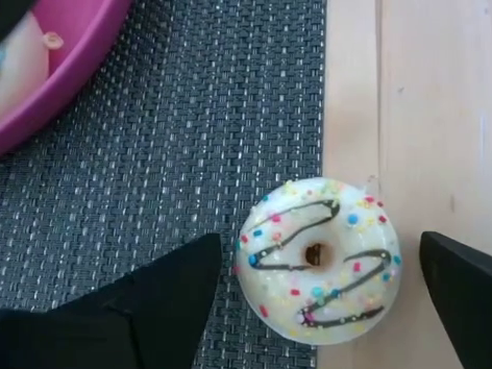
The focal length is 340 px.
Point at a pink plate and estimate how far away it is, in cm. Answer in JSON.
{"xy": [75, 60], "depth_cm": 11.5}
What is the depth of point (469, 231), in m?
0.110
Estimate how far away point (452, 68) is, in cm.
12.5
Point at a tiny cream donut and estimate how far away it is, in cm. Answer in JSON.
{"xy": [318, 254], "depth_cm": 10.1}
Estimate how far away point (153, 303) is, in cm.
6.6
